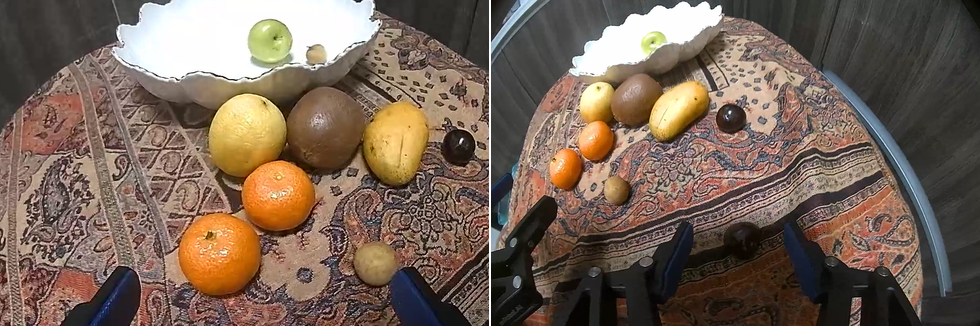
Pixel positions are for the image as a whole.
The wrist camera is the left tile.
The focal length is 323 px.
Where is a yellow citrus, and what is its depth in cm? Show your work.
Position in the image: (246, 134)
Endpoints: (209, 154), (282, 112)
Size in the image = sqrt((282 - 209)^2 + (154 - 112)^2) = 84 px
Physical size ≈ 5.8 cm
Distance from the camera = focal length * physical size / size in the image = 323 * 5.8 / 84 = 22.3 cm
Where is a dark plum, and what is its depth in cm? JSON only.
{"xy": [457, 147], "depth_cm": 22.3}
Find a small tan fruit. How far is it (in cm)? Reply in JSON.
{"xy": [316, 54], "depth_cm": 31.1}
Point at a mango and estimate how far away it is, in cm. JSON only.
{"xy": [394, 143], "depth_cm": 21.5}
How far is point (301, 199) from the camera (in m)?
0.19
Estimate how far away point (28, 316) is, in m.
0.17
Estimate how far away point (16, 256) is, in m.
0.20
